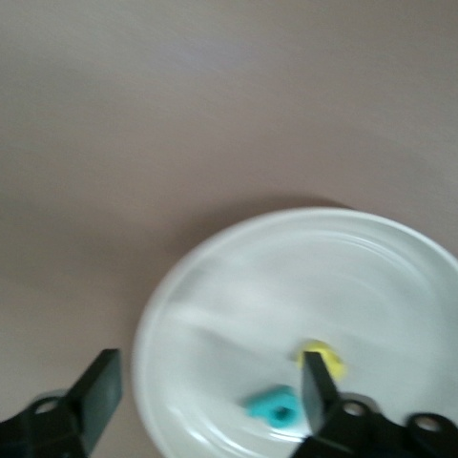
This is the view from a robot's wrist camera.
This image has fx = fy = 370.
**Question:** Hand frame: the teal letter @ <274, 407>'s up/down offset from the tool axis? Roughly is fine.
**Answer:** Down by 2 inches

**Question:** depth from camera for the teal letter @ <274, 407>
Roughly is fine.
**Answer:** 9 inches

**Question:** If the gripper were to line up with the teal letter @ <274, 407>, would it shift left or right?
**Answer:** Right

